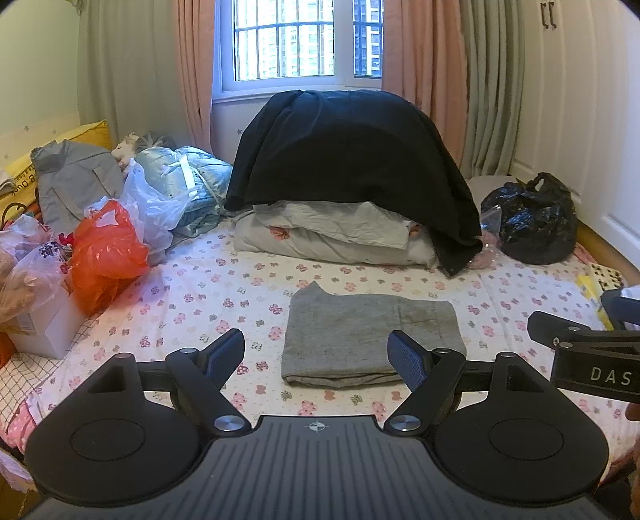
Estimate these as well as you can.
The spot at x=218, y=44 is how far from the spot at x=170, y=134? (Unit: metres) Tell me briefly.
About 0.514 meters.
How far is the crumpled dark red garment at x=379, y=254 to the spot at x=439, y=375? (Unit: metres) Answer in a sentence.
I can't spot any crumpled dark red garment.
Point to the bed, then give the depth in metres.
x=208, y=288, 0.670 meters
